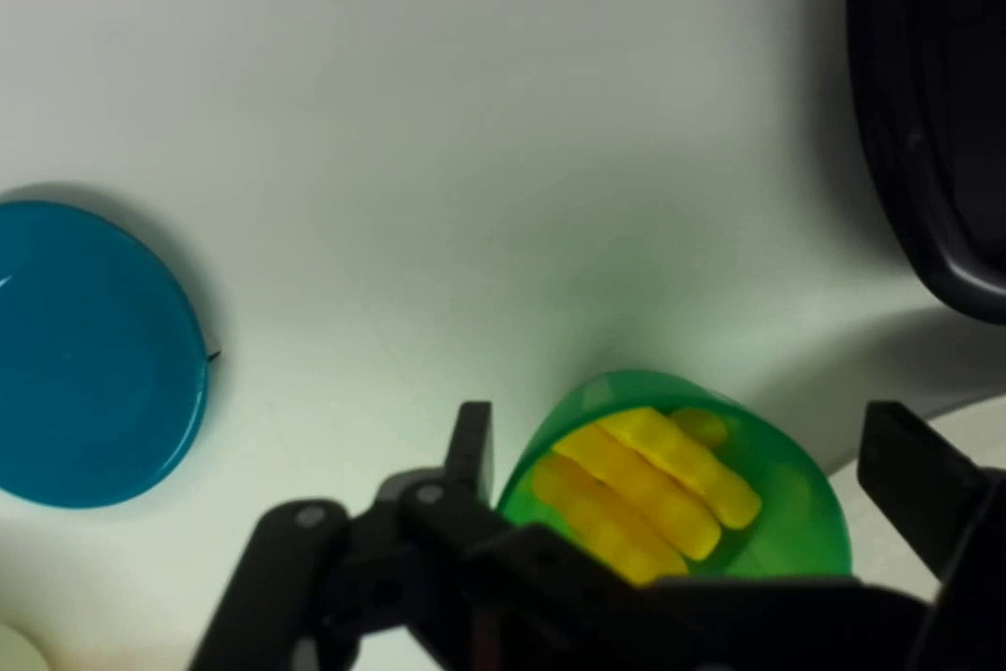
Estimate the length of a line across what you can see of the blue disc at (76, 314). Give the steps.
Real size ≈ 9.6 cm
Edge pixels: (76, 208), (76, 508)
Apparent size = 508 - 208 = 300 px
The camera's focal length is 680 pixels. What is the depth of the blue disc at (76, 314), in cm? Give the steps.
Distance from the camera = focal length × real size / apparent size = 680 × 9.6 / 300 = 21.8 cm
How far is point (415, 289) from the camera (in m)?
0.213
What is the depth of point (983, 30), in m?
0.193
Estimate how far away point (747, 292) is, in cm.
21.0
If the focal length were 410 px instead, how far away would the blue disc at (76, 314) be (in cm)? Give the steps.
Distance from the camera = focal length × real size / apparent size = 410 × 9.6 / 300 = 13.1 cm
